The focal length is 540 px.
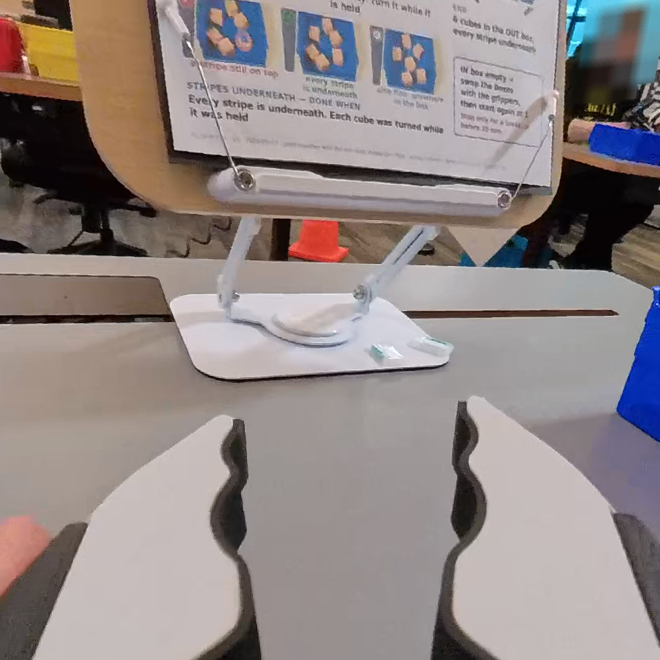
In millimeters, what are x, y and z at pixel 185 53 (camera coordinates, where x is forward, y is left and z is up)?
(338, 76, 142)

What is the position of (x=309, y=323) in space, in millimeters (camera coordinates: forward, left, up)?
(494, 16, 0)

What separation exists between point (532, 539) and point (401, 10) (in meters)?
0.384

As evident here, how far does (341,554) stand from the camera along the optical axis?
256 mm

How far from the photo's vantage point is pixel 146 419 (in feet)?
1.139

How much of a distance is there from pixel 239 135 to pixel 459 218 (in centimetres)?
16.6

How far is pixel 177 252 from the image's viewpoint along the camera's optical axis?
302.8 cm

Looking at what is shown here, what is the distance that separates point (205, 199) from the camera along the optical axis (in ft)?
1.147

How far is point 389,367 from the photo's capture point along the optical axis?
455mm

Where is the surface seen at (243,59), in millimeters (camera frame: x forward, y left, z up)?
(349, 47, 144)

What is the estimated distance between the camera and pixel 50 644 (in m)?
0.064

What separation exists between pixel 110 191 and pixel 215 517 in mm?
2214

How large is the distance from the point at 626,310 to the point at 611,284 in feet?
0.374

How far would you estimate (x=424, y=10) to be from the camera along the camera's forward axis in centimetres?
39.9

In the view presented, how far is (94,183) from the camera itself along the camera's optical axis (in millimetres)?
2083

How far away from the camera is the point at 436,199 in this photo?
1.274 feet
